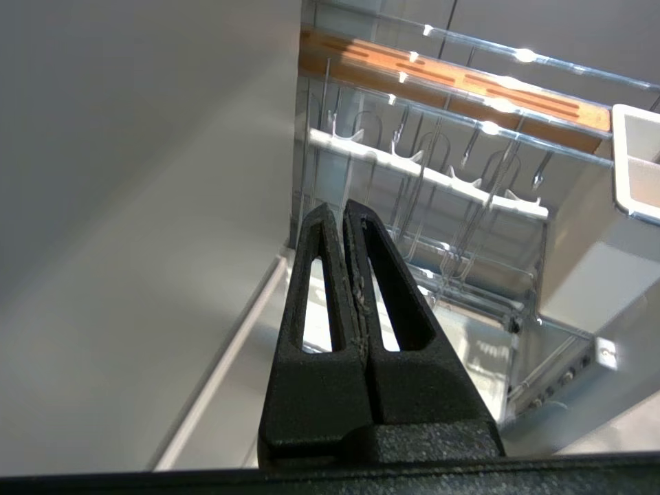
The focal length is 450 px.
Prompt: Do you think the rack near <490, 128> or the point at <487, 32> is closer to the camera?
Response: the rack near <490, 128>

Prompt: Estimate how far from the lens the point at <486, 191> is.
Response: 46.7 centimeters

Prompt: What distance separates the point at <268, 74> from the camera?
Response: 28.3 centimeters

